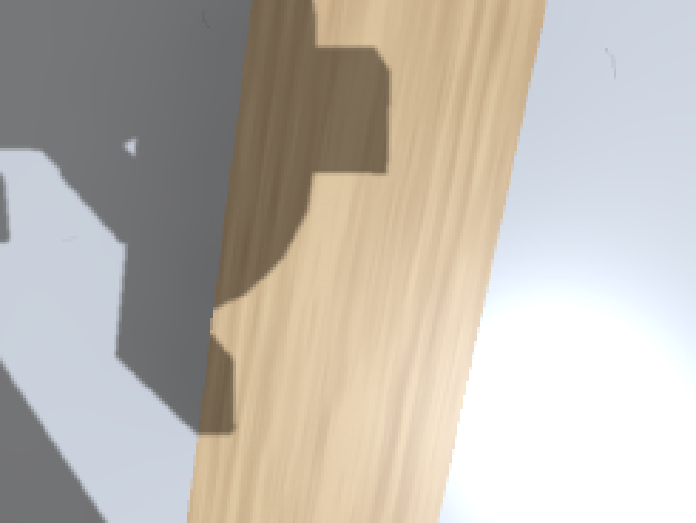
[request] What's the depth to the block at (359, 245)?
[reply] 112 millimeters
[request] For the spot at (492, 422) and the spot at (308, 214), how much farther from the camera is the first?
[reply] 52 millimeters
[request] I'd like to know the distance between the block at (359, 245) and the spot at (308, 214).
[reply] 8 millimeters
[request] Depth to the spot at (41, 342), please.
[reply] 153 millimeters
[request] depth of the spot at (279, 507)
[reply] 120 millimeters
